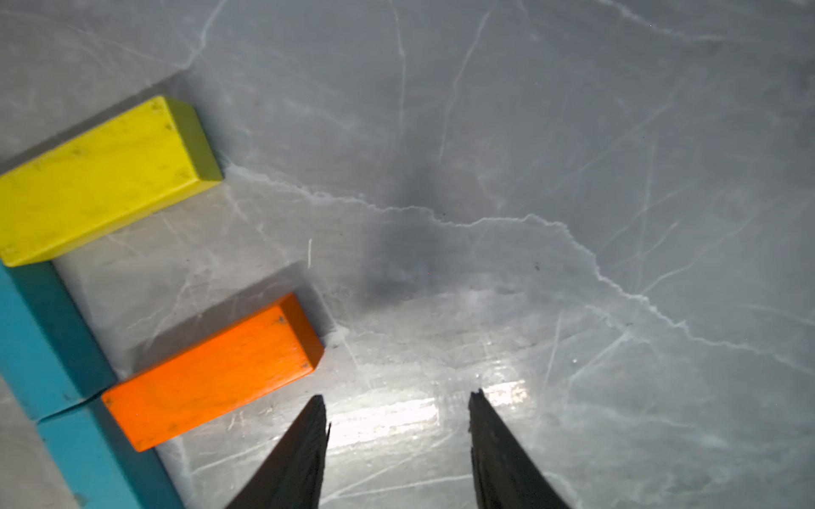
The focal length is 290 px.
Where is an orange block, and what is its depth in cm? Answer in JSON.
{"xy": [267, 350], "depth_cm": 11.2}
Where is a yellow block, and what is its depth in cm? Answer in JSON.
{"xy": [140, 163], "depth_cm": 10.2}
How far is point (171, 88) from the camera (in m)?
0.111
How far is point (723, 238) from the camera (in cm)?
10.7
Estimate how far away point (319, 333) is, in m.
0.124
